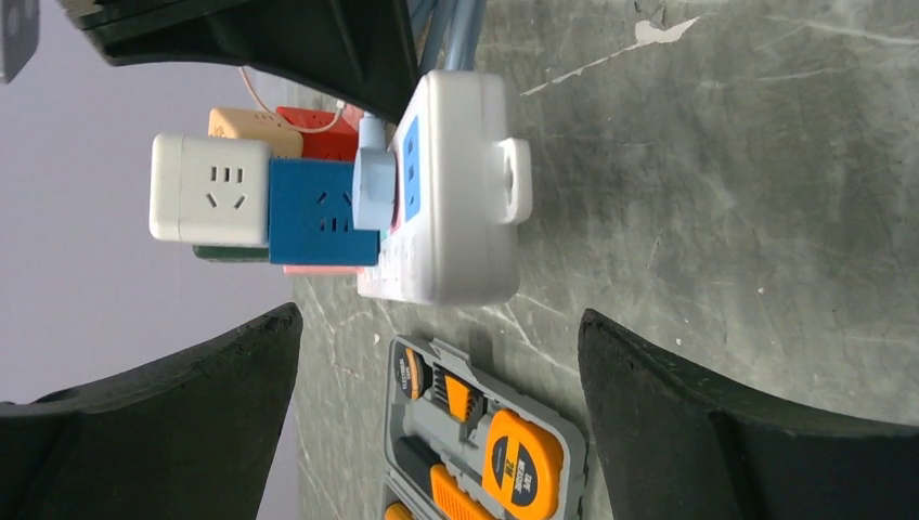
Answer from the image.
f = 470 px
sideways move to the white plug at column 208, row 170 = 130 mm left
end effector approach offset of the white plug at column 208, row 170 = 115 mm
